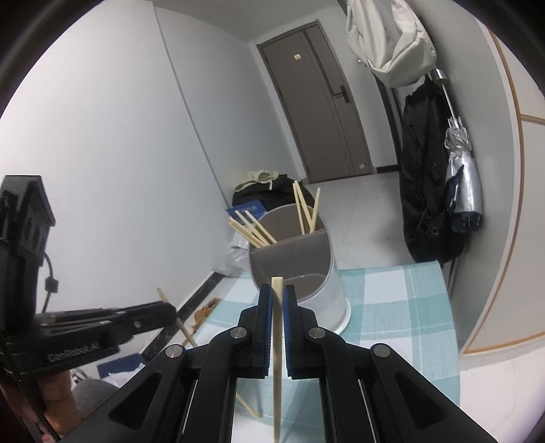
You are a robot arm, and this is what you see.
Operator: what is distance of pixel [196, 262] to the camera
Measure in cm. Format: JSON
Robot: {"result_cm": 120.6}
Operator: what is distance of pixel [353, 197] to the camera
Measure in cm. Format: JSON
Robot: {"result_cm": 182.4}
Operator: what is distance of pixel [150, 165] to the camera
Measure in cm. Format: JSON
Robot: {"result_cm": 95.8}
Operator: what is distance of pixel [150, 348] to the camera
Measure in cm. Format: JSON
Robot: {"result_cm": 83.2}
Operator: what is distance of pixel [391, 238] to the camera
Measure in cm. Format: JSON
Robot: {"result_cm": 109.9}
